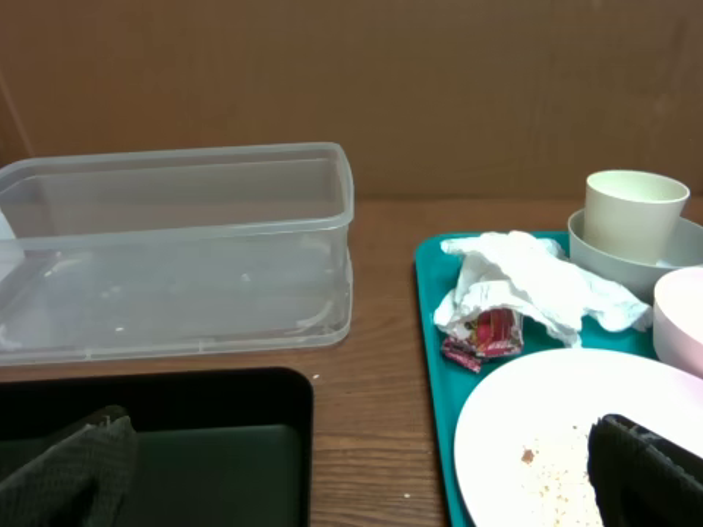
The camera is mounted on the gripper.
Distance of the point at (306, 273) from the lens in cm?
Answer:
34.9 centimetres
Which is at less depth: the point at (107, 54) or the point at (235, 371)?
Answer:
the point at (235, 371)
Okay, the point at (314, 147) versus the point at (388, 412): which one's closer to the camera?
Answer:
the point at (388, 412)
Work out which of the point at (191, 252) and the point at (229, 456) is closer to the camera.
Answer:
the point at (229, 456)
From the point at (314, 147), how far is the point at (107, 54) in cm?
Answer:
29.0 centimetres
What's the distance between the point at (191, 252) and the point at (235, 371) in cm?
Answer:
9.2 centimetres
